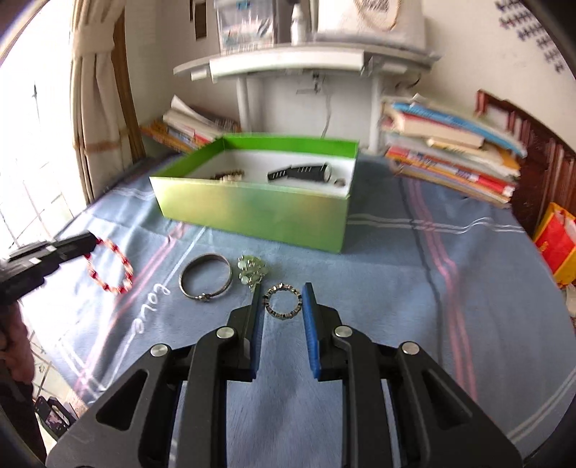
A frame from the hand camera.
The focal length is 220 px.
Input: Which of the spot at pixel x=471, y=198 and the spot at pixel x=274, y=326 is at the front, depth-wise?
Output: The spot at pixel x=274, y=326
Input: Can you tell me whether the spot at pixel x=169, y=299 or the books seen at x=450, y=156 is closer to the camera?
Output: The spot at pixel x=169, y=299
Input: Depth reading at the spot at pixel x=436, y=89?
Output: 39.5cm
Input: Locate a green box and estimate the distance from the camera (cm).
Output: x=252, y=216, 25.1cm
